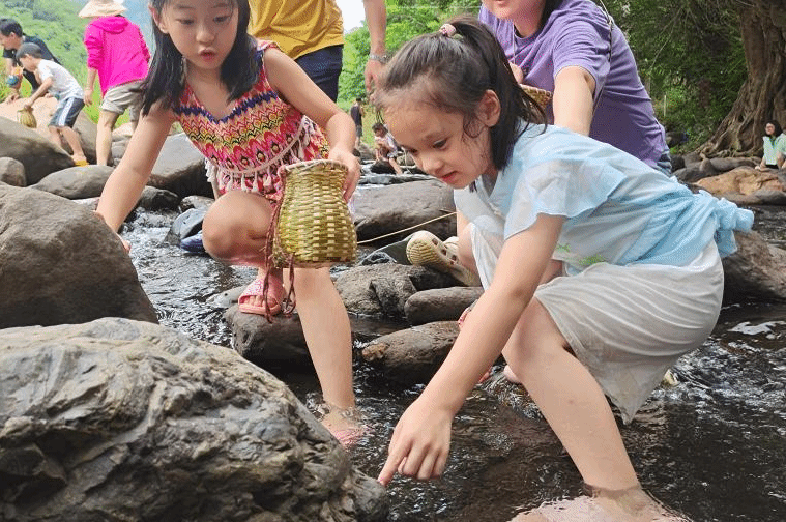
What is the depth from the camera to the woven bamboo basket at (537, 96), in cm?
272.3
